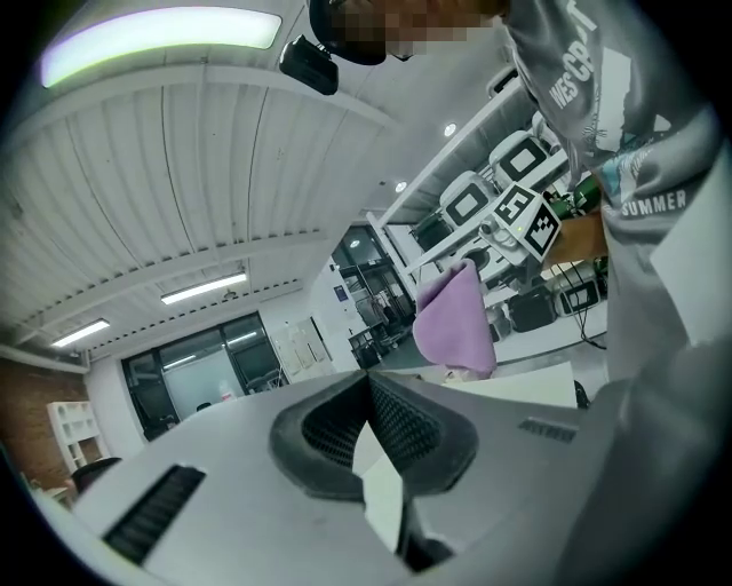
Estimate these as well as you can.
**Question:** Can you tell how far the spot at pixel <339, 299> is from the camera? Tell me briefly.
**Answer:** About 4.63 m from the camera.

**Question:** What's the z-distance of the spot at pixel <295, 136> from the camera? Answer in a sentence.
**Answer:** I'd say 1.16 m.

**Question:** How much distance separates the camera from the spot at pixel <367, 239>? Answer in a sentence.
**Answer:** Its depth is about 6.57 m.

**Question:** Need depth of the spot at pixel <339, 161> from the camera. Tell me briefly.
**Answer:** Depth: 1.66 m.

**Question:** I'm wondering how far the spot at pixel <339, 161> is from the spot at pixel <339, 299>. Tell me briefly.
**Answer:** 3.44 m

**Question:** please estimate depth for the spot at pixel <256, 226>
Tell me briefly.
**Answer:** Roughly 1.89 m.

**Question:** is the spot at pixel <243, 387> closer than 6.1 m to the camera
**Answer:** Yes

